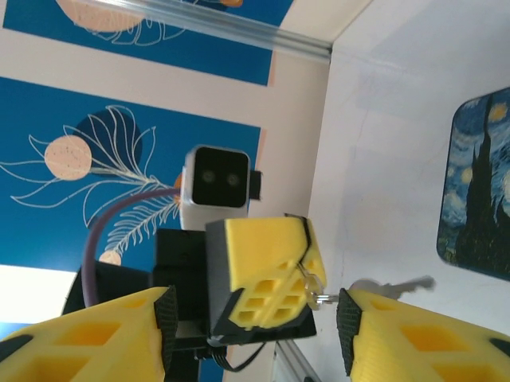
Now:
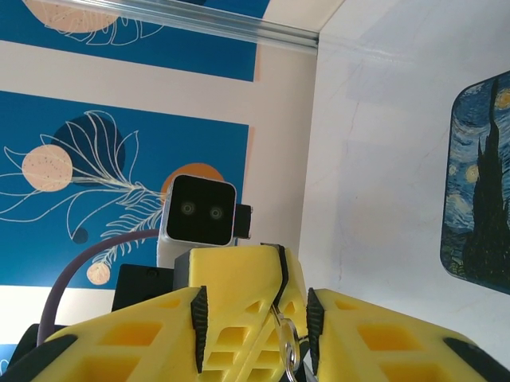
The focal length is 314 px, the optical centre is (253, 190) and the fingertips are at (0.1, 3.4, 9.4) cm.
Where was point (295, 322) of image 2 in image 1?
[318, 275]
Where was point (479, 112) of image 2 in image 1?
[475, 123]
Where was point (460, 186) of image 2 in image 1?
[456, 186]
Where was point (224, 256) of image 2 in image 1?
[256, 226]
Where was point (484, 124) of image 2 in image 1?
[479, 133]
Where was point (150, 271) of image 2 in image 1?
[182, 234]
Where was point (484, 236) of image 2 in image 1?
[474, 229]
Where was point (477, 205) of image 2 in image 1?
[470, 202]
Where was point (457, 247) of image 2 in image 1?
[451, 238]
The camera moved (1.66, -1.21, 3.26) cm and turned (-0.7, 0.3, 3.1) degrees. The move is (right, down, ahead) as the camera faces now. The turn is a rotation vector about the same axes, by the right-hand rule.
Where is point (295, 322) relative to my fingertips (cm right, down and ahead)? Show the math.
Match in image 1: (318, 275)
Lens distortion: small
Without the rotation = (318, 275) rotated by (0.7, -0.3, -3.1) degrees = (320, 267)
Shift in y = 267 − 322 = -55 px
Pixels from centre = 267 − 190 = 77 px
Depth = (focal length × move down − pixels from centre × move ahead) / shift = (314 × (-1.21) − 77 × 3.26) / (-55) = (-379.94 − 251.02) / (-55) = -630.96 / (-55) = 11.5 cm
Right of the camera = (x − centre x) × depth / focal length = (295 − 253) × 11.5 / 314 = 1.5 cm
Down from the camera = (y − centre y) × depth / focal length = (322 − 190) × 11.5 / 314 = 4.8 cm
From the fingertips = (right, down, depth) − fingertips = (1.5, 4.8, 11.5) − (0.1, 3.4, 9.4) = (1.4, 1.4, 2.1) cm
Between the fingers? no
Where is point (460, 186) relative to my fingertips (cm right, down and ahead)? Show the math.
Match in image 1: (456, 186)
Lens distortion: small
Without the rotation = (456, 186) rotated by (0.7, -0.3, -3.1) degrees = (453, 171)
Shift in y = 171 − 186 = -15 px
Pixels from centre = 171 − 190 = -19 px
Depth = (focal length × move down − pixels from centre × move ahead) / shift = (314 × (-1.21) − (-19) × 3.26) / (-15) = (-379.94 − (-61.94)) / (-15) = -318 / (-15) = 21.2 cm
Right of the camera = (x − centre x) × depth / focal length = (460 − 253) × 21.2 / 314 = 14.0 cm
Down from the camera = (y − centre y) × depth / focal length = (186 − 190) × 21.2 / 314 = -0.3 cm
From the fingertips = (right, down, depth) − fingertips = (14.0, -0.3, 21.2) − (0.1, 3.4, 9.4) = (13.9, -3.7, 11.8) cm
Between the fingers? no
